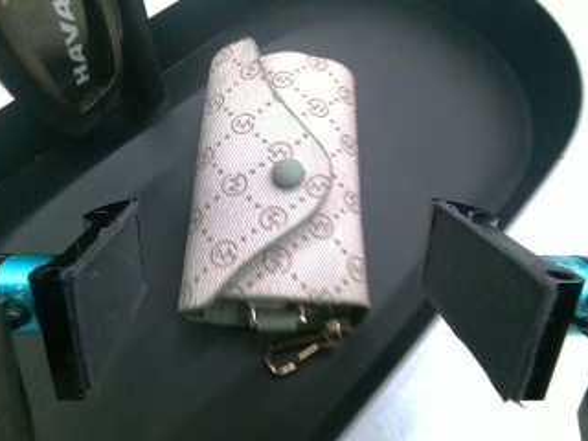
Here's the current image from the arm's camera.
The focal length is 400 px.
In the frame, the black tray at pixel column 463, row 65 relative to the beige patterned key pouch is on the right.
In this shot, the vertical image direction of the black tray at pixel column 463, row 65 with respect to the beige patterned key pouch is up.
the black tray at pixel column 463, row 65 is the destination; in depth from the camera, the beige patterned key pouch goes farther
